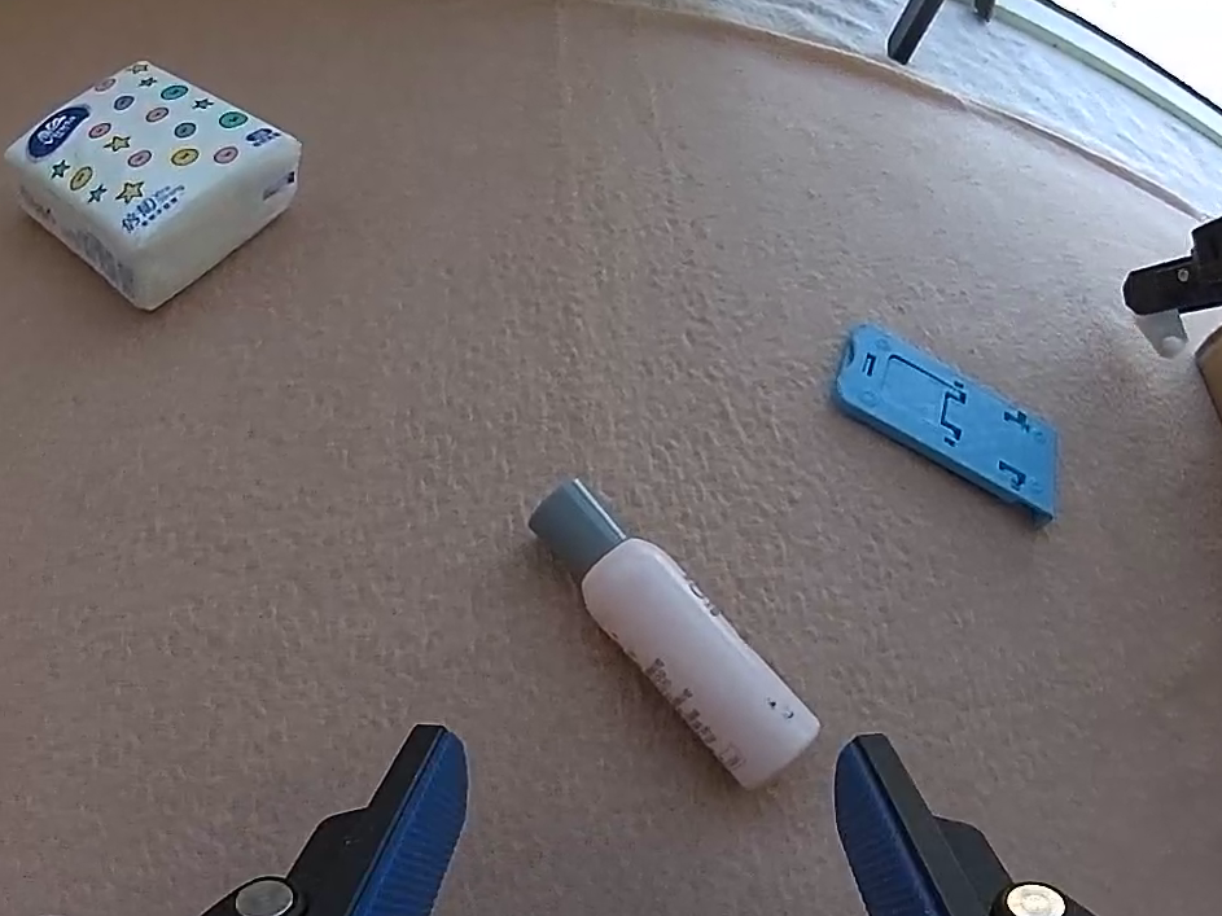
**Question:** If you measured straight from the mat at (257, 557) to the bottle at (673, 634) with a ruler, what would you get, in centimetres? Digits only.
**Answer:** 8.5

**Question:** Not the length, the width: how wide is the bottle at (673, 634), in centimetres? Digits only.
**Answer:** 1.9

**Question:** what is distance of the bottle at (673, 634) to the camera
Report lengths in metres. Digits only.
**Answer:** 0.149

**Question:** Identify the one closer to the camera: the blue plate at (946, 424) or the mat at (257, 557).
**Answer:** mat

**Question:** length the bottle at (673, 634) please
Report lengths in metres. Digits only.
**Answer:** 0.071

